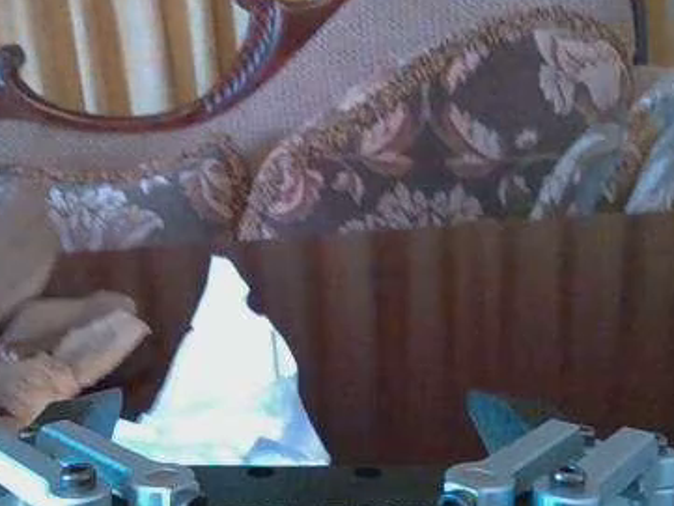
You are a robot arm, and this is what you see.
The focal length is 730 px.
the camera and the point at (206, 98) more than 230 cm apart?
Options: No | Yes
No

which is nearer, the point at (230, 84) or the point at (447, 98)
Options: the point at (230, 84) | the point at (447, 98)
the point at (447, 98)

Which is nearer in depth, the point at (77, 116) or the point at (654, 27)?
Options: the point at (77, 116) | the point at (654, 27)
the point at (77, 116)

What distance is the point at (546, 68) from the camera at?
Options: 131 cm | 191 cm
131 cm

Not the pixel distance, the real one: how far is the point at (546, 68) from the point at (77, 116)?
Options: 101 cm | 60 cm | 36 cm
101 cm

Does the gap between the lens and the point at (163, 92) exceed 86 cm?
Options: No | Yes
Yes

